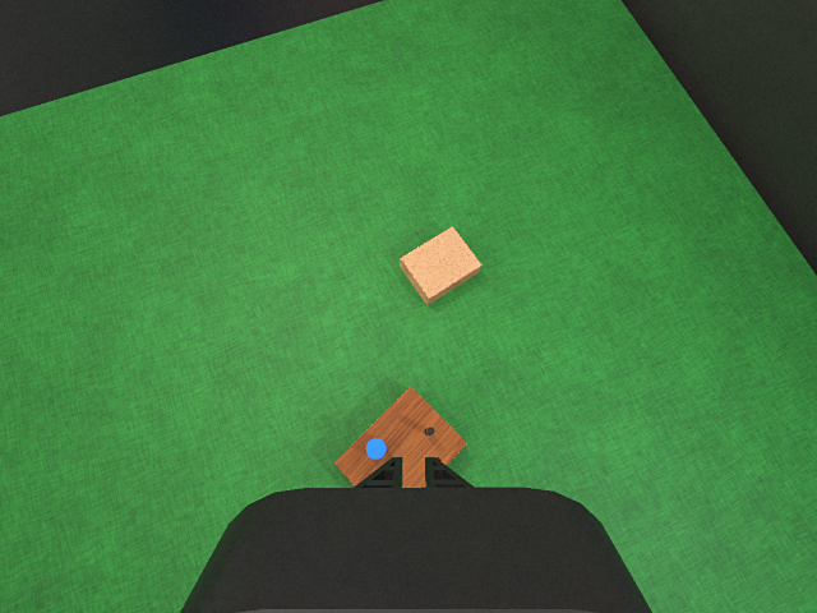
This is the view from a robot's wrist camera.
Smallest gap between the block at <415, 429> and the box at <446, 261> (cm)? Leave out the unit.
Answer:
8.8
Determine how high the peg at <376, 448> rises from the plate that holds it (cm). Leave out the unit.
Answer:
2.8
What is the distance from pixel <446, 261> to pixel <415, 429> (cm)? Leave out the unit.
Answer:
16.9
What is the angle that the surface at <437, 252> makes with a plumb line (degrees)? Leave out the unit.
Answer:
90
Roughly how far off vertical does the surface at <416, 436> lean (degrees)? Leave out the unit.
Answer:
90
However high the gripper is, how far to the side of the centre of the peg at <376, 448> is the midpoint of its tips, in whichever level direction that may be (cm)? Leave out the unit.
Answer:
2.0
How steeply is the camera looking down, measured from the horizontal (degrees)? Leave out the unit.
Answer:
74
